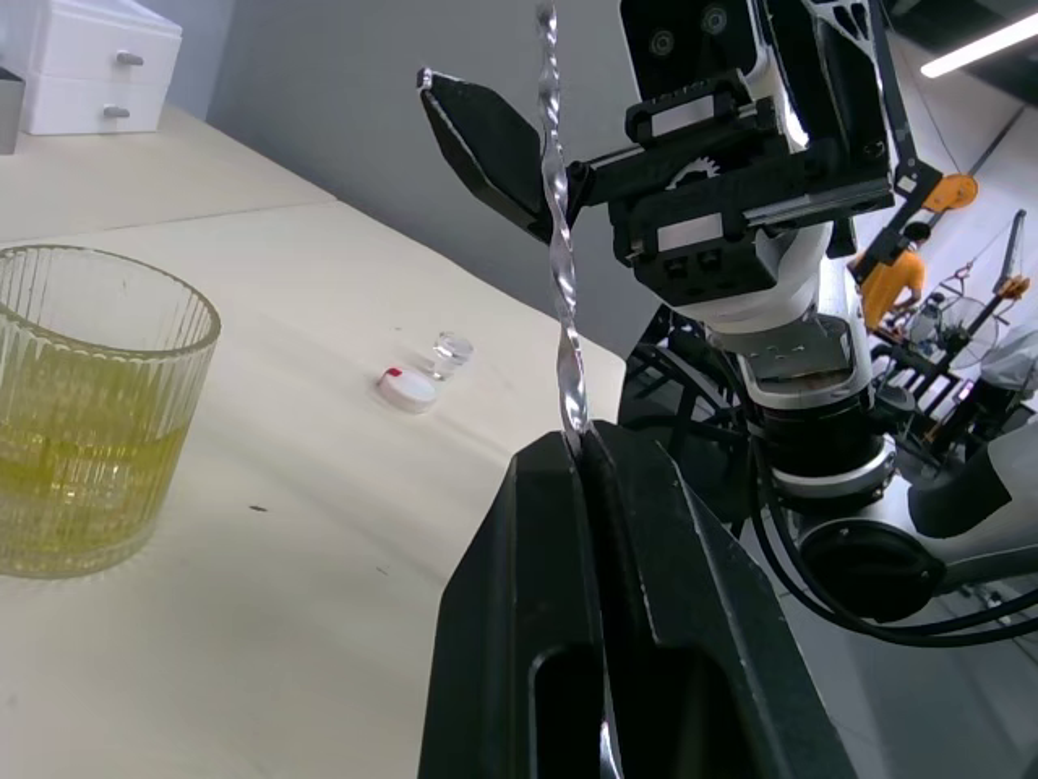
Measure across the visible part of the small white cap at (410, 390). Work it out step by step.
Actual size ≈ 3.7 cm
Edges: (383, 377), (433, 402)
Size in the image = √((433 − 383)² + (402 − 377)²) = 56 px
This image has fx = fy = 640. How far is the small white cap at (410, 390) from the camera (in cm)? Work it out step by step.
Distance from the camera = focal length × actual size / size in the image = 640 × 3.7 / 56 = 42.3 cm
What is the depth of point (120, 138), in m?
0.586
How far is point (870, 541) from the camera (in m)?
0.310
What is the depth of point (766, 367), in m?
0.285
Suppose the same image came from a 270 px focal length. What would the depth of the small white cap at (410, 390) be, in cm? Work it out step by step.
Distance from the camera = focal length × actual size / size in the image = 270 × 3.7 / 56 = 17.8 cm
